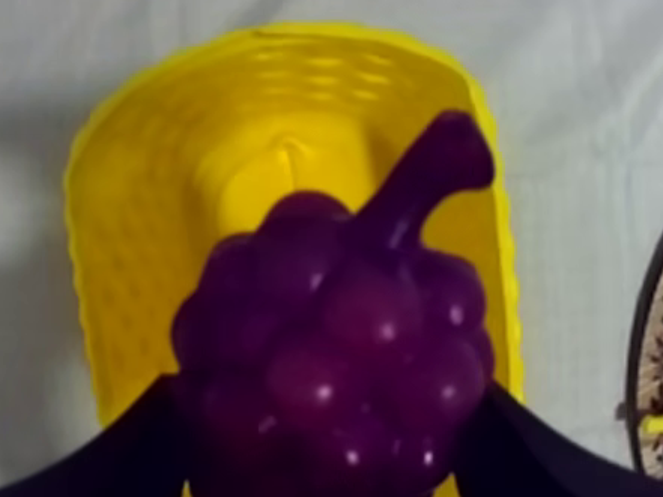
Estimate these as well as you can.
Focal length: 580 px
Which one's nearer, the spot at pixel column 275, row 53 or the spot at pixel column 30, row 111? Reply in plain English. The spot at pixel column 275, row 53 is closest.
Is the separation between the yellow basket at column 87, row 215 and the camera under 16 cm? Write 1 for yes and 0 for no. 0
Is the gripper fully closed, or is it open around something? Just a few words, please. Open around the purple grapes
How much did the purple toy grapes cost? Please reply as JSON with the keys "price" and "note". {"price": null, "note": "The price can't be told from the photo."}
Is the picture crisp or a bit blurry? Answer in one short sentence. The picture is a bit soft and blurry.
